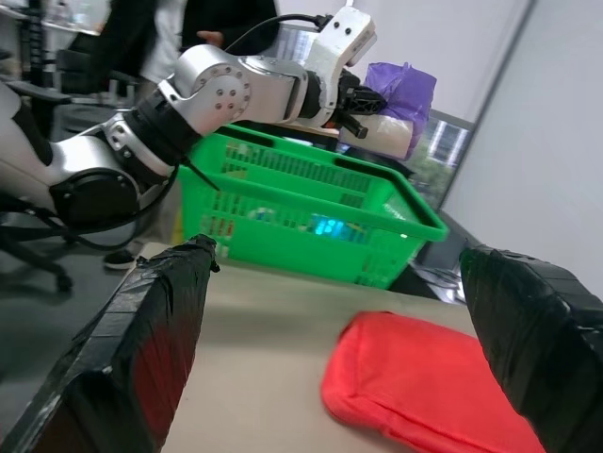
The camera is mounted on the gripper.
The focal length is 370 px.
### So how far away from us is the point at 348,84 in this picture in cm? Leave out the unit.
40.4

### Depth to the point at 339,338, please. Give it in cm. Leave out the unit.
41.2

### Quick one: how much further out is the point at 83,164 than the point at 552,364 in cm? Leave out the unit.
24.2

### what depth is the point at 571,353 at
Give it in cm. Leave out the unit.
6.2

